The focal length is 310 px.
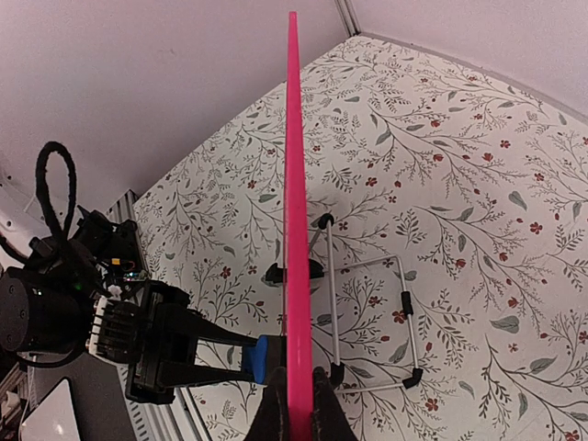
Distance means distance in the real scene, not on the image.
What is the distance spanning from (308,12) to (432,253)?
665 mm

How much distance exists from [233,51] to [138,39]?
225mm

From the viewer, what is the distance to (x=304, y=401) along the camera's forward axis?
68mm

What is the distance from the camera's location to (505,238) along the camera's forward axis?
31.2 centimetres

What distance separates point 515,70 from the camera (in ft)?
1.37

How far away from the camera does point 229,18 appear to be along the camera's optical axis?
1.963 ft

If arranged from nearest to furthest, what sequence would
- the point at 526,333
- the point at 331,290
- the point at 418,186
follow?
the point at 526,333 → the point at 331,290 → the point at 418,186

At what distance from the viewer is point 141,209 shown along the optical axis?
0.64 metres

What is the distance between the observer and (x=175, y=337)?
22.2cm

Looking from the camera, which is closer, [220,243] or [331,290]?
[331,290]

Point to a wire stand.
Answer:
[367,312]

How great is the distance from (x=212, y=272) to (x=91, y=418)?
0.36m

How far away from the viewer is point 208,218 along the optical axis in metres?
0.53

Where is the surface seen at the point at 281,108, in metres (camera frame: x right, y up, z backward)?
(-0.030, 0.231, -0.631)

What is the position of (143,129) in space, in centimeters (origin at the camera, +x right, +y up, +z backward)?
(-35.3, 20.9, -65.0)

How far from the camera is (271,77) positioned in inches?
29.15

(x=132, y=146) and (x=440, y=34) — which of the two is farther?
(x=132, y=146)

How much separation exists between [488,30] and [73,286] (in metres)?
0.70
